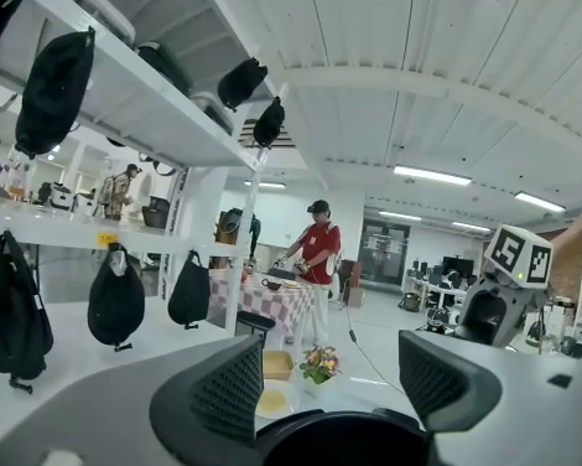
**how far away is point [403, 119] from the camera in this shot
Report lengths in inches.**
Roughly 75.0in.

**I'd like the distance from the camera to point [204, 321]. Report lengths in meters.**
0.930m.

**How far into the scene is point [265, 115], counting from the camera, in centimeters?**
87.0cm, roughly.

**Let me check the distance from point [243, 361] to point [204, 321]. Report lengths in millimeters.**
Looks like 1049mm.

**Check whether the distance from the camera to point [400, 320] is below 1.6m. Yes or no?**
No

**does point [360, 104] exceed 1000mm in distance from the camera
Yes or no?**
Yes

